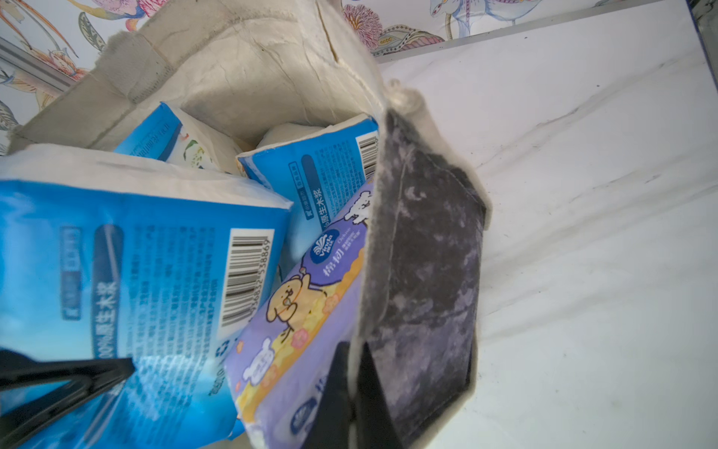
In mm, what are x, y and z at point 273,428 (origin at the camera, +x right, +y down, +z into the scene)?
(-27, 70, 88)

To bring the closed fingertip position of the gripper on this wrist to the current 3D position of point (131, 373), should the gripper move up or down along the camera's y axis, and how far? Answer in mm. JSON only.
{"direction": "down", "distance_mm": 20}

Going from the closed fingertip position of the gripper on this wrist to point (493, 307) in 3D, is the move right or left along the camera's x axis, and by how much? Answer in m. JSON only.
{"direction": "right", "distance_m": 0.169}

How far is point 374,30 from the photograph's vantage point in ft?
1.47

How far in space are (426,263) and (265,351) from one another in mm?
78

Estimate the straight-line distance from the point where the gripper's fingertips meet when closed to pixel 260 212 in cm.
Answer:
7.3

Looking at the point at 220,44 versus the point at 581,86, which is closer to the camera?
the point at 220,44

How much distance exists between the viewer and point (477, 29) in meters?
0.42

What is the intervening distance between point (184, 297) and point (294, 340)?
0.183 ft

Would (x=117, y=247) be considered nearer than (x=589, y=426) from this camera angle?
Yes

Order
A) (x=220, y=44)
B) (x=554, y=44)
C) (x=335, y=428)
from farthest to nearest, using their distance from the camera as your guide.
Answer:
(x=554, y=44)
(x=220, y=44)
(x=335, y=428)

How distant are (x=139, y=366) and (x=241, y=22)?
0.640 ft

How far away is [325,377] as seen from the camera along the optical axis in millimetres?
91

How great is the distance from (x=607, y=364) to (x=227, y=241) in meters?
0.37

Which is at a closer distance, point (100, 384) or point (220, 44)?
point (100, 384)

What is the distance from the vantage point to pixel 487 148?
346 millimetres

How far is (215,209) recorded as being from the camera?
0.11 metres

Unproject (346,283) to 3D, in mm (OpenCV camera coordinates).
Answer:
(-2, 28, 109)

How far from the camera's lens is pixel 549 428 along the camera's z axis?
25.5 cm

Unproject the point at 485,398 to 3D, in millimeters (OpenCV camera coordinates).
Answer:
(150, 190, 278)

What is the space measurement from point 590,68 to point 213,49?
0.45 metres

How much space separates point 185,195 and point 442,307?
128 mm

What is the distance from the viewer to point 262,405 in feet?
0.30

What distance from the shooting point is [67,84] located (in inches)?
23.96

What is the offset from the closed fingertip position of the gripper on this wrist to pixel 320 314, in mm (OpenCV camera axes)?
(-13, -12, 11)

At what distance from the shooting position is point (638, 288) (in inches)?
10.17

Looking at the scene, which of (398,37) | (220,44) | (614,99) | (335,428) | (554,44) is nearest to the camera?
(335,428)
